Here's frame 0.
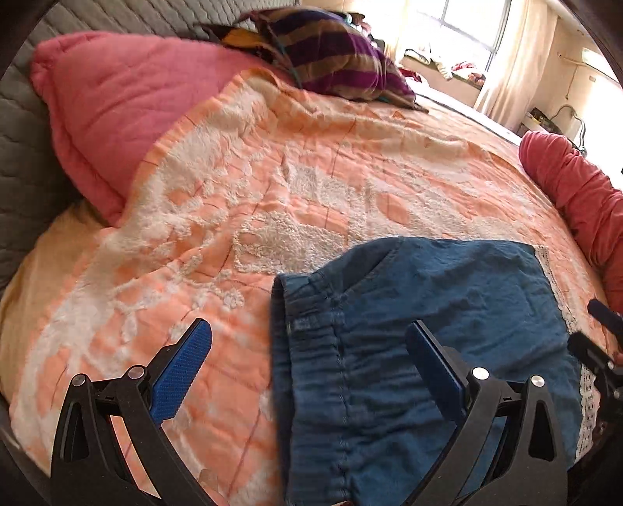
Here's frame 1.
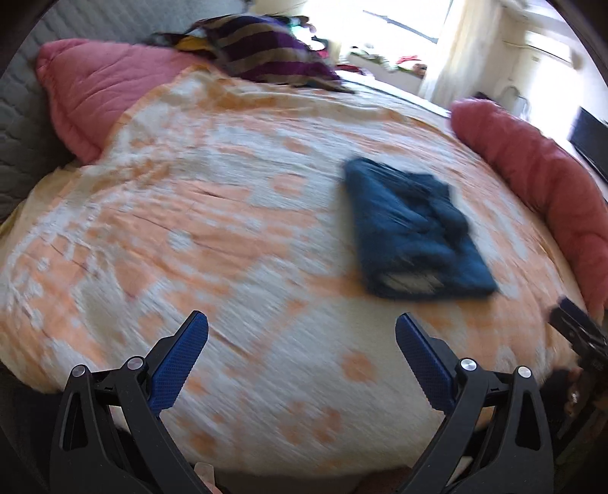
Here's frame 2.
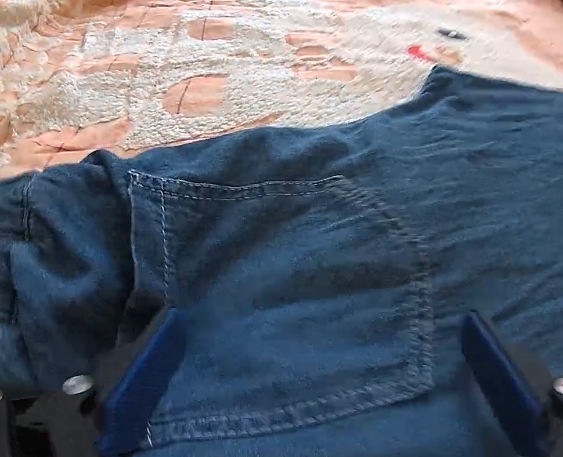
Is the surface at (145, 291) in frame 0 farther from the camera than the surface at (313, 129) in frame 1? nope
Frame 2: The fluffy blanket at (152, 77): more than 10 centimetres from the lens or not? yep
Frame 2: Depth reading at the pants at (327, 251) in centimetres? approximately 13 centimetres
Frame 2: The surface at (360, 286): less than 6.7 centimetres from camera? nope
